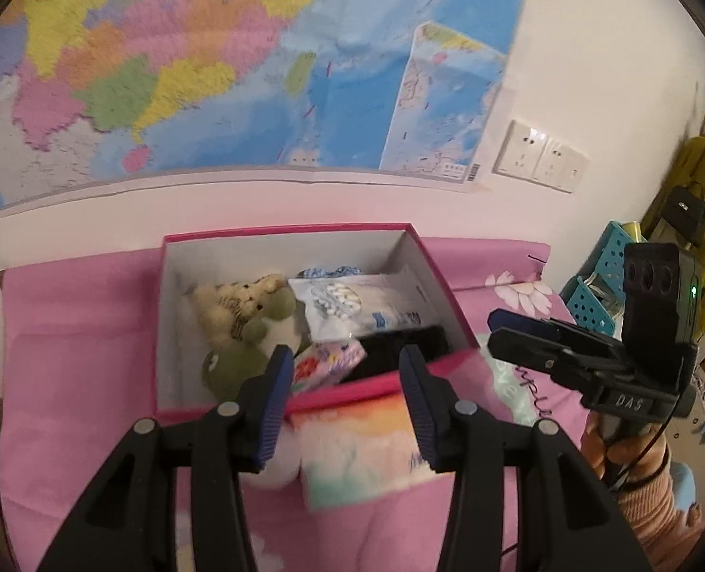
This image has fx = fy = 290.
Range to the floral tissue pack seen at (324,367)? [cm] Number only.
23.7
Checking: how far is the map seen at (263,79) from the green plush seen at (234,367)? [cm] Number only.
26.0
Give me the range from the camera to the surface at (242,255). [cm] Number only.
29.5
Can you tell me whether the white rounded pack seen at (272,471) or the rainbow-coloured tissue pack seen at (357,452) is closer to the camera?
white rounded pack
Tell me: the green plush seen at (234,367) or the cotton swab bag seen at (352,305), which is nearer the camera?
green plush
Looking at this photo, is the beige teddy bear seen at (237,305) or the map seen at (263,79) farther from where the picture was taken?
beige teddy bear
